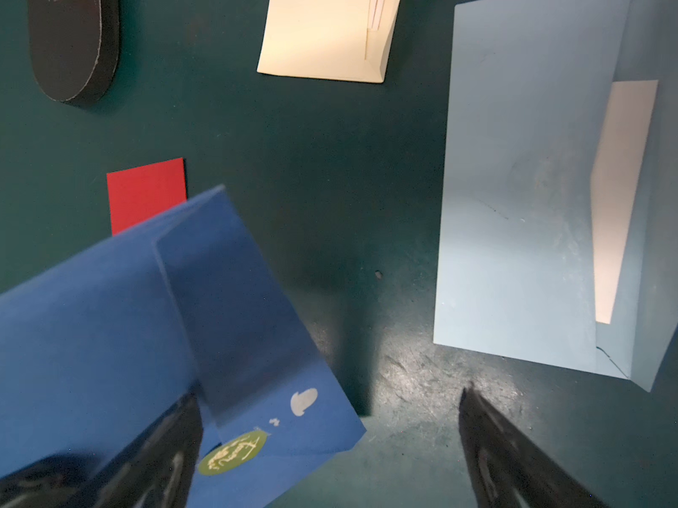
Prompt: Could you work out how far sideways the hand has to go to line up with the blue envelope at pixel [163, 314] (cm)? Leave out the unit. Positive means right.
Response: -4.7

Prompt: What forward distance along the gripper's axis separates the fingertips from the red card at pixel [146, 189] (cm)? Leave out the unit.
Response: 22.6

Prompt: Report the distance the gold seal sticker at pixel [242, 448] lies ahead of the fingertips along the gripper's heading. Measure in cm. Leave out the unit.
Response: 1.5

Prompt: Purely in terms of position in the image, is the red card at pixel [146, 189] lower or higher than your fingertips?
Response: higher

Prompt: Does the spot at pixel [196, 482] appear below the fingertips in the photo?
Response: yes

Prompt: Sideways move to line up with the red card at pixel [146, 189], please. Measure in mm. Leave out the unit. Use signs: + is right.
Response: -187

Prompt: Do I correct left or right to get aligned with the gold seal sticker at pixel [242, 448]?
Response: left

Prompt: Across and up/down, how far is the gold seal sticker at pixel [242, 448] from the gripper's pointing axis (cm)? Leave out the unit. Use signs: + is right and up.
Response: [-3.8, -4.6]

